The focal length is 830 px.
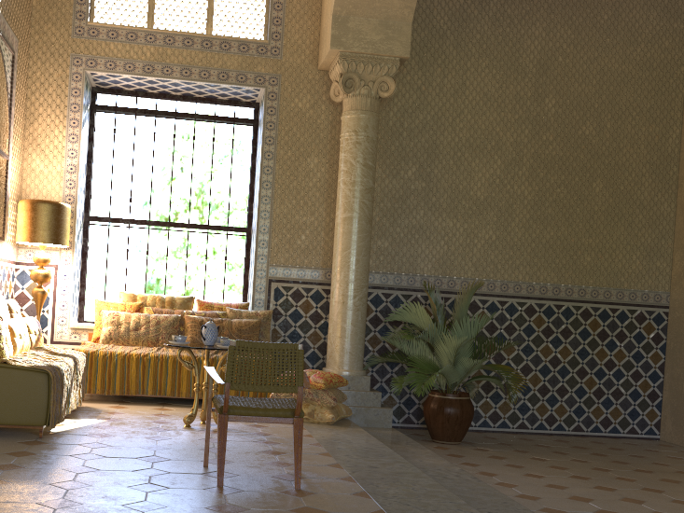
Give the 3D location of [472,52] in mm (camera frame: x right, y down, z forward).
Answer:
(2133, -3334, 14079)

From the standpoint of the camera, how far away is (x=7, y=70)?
11.3 meters

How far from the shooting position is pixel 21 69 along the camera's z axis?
40.2 ft

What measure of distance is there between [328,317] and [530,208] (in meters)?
3.87

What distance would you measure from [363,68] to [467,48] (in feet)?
7.60

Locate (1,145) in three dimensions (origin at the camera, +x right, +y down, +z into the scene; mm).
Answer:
(-4612, -1499, 11079)

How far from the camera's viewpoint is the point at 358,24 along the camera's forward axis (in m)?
12.6

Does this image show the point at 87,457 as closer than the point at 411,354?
Yes

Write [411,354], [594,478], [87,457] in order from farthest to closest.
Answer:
[411,354]
[594,478]
[87,457]

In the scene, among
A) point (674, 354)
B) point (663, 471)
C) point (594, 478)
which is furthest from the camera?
point (674, 354)

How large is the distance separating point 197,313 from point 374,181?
339 cm

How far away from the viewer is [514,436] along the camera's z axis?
535 inches

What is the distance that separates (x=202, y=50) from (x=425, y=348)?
5.83 m

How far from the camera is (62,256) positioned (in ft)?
41.4

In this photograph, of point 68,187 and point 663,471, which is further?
point 68,187

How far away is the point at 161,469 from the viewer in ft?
23.2

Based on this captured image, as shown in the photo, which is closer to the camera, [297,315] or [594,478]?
[594,478]

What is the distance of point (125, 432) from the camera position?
351 inches

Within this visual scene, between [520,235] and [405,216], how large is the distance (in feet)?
6.52

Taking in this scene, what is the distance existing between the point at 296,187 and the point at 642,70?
627 cm

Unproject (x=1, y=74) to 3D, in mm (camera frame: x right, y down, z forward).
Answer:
(-4513, -2415, 10914)

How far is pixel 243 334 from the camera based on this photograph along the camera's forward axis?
40.5ft

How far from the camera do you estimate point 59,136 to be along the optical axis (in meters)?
12.7
